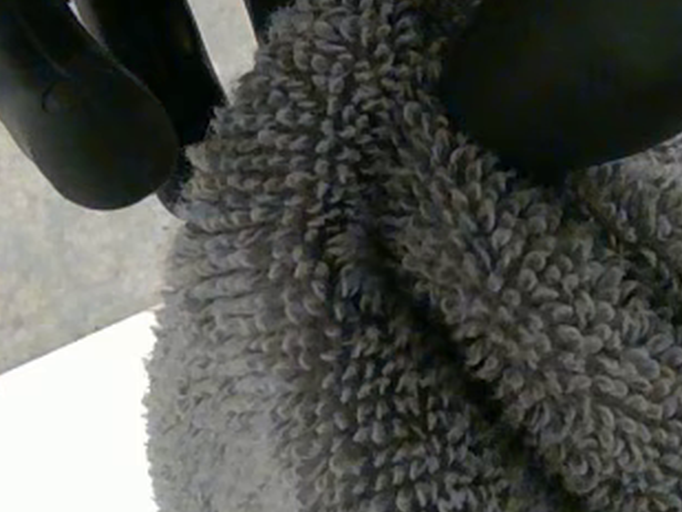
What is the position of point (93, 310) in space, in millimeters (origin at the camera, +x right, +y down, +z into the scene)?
(-178, 39, 633)

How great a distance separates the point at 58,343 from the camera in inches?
24.76

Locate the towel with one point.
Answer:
(603, 420)

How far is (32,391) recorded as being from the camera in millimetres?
564

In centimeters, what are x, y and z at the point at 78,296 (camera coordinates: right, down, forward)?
(-18.8, 2.9, 62.8)

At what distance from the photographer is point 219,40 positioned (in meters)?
0.62

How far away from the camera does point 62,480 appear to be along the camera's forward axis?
43.3cm

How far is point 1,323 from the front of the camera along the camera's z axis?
615 mm

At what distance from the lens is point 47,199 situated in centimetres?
60.7

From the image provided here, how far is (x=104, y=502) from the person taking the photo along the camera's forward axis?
1.313 feet

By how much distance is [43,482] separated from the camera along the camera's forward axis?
0.44 metres
